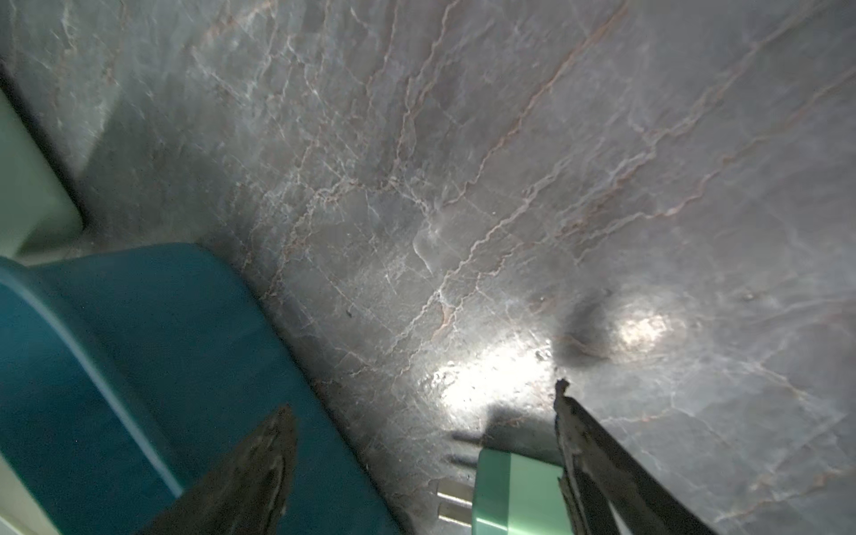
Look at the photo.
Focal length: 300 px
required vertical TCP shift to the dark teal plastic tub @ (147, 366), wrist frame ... up by 0.014 m
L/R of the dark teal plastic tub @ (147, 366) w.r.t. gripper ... left
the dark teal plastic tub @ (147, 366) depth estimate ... 0.100 m
